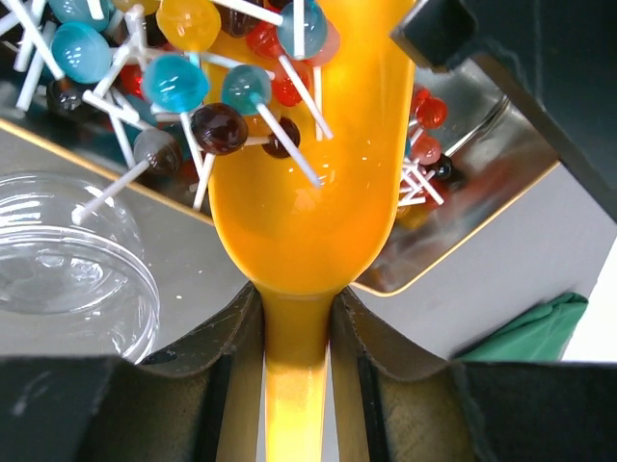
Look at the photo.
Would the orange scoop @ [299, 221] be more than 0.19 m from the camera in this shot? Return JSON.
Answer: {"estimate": false}
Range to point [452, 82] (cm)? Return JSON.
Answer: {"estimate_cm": 19.5}
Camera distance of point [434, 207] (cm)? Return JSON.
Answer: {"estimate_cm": 20.4}
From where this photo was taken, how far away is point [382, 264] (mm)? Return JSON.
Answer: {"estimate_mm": 197}
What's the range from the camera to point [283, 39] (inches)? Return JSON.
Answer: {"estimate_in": 4.4}
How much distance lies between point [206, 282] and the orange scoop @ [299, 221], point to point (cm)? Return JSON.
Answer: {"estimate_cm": 13.0}
